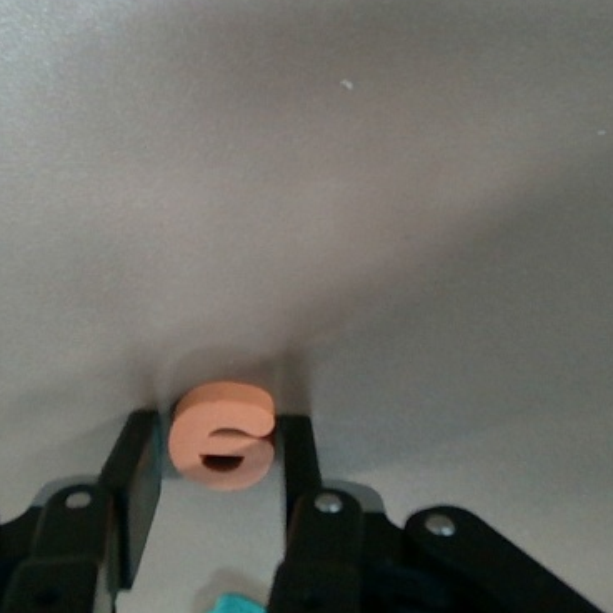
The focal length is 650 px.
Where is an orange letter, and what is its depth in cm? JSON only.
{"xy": [222, 437], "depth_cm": 14.7}
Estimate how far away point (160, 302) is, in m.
0.146
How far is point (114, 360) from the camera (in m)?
0.151
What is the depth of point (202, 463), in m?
0.148
